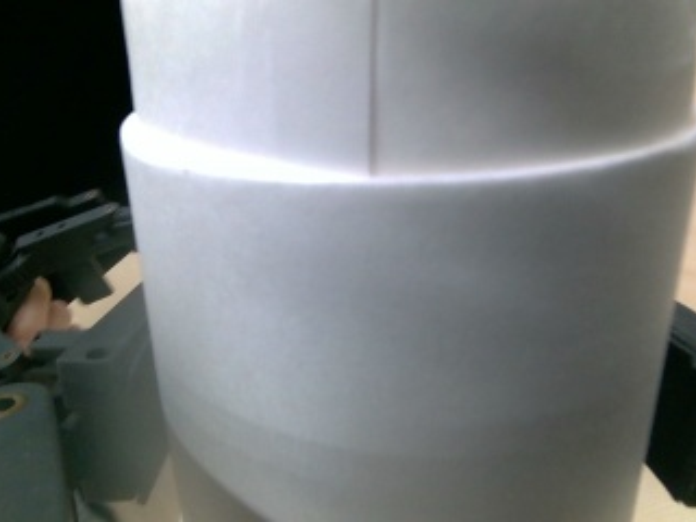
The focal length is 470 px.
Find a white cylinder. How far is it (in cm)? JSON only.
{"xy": [412, 164], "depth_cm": 4.1}
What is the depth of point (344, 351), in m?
0.046
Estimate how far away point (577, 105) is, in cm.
4.1
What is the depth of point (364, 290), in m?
0.044
